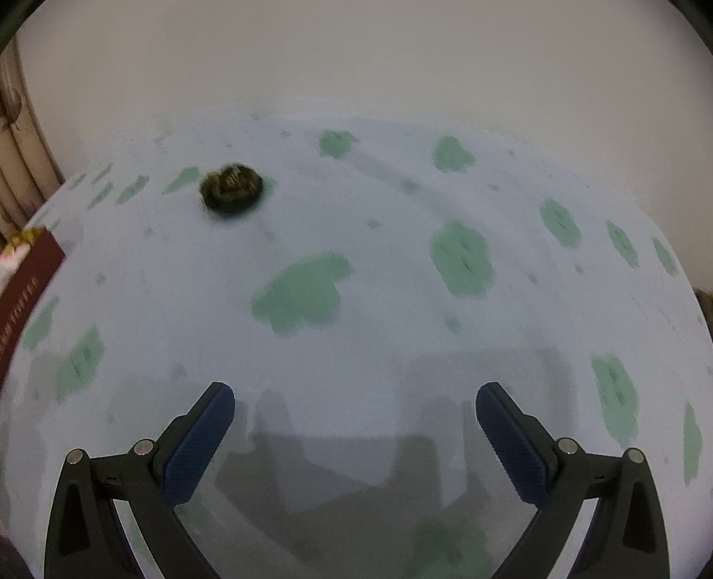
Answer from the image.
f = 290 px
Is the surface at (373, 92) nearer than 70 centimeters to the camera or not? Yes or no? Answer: Yes.
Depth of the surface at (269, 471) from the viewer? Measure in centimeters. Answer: Roughly 10.7 centimeters.
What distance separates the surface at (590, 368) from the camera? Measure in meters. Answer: Roughly 0.129 meters from the viewpoint.
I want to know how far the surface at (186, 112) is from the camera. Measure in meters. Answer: It's about 0.354 meters away.
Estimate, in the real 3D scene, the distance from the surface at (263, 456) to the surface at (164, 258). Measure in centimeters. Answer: My estimate is 17.2 centimeters.
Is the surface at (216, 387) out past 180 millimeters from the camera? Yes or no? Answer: No.
